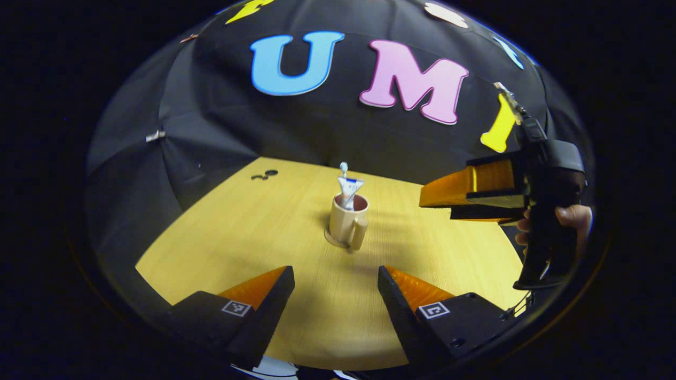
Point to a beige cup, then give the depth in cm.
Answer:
[347,224], 35.3 cm

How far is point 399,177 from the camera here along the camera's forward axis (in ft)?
2.181

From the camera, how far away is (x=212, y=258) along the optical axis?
276 mm

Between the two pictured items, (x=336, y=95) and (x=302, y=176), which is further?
(x=302, y=176)

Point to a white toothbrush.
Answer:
(344, 169)

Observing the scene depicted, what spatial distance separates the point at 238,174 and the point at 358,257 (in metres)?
0.547

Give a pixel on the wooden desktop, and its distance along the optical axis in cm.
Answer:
(249, 239), 35.3 cm

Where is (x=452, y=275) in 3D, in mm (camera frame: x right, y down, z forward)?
(289, 243, 308)

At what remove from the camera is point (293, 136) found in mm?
620

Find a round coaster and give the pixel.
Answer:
(333, 242)

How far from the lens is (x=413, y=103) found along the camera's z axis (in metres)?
0.452

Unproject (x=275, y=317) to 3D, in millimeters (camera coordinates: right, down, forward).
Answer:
(-42, 96, 78)

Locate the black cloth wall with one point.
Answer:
[317, 131]

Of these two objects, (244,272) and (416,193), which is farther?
(416,193)

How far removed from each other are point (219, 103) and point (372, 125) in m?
0.625

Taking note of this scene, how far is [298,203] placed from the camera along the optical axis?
0.496 meters

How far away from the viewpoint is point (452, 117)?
443mm

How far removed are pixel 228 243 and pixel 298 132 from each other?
490 mm

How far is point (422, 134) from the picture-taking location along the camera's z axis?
0.525 m

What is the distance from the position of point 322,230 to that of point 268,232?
0.136 meters

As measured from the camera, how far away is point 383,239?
41.3 cm

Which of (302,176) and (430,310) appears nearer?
(430,310)
